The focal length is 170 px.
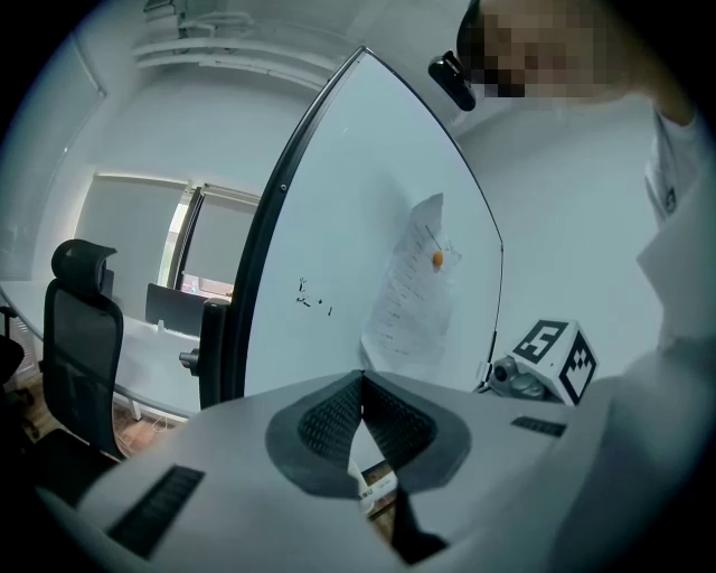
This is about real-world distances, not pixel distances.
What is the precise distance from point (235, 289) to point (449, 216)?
0.418 meters

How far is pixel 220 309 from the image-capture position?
0.111 meters

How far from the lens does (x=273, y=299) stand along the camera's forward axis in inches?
5.66

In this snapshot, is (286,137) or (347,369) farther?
(286,137)

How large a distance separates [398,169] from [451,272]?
238 mm

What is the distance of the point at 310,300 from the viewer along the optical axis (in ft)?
0.544

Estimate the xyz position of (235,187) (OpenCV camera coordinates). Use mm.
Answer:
(-917, -738, 981)

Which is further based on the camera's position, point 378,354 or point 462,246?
point 462,246

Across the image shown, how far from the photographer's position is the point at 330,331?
0.594ft

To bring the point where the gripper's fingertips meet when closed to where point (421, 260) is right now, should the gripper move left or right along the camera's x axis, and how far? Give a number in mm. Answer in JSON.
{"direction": "right", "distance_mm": 98}

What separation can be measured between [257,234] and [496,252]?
1012mm

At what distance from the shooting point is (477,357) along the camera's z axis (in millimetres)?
596

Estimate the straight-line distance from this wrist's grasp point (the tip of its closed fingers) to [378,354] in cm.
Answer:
12.6

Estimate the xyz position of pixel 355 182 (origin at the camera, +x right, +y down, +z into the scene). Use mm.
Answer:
(-5, -129, 190)

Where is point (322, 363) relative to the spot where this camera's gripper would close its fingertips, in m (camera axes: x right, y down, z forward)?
(-0.049, 0.032, 0.067)

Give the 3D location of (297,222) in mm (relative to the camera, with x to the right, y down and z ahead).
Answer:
(-60, -63, 153)

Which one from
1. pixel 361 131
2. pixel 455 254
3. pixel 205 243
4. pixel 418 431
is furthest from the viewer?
pixel 205 243

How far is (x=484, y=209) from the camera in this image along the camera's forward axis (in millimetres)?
593

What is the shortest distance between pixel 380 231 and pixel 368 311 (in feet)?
0.354

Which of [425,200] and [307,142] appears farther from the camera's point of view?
[425,200]

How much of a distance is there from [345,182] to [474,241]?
1.618 feet

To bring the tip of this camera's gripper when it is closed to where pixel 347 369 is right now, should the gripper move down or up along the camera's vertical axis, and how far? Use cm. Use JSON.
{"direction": "down", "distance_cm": 5.0}

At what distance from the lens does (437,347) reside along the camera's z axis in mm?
335

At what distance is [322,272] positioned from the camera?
0.565ft

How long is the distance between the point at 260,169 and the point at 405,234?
1.452 m

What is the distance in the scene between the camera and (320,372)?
0.175m

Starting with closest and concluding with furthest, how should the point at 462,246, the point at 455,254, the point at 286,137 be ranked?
the point at 455,254
the point at 462,246
the point at 286,137
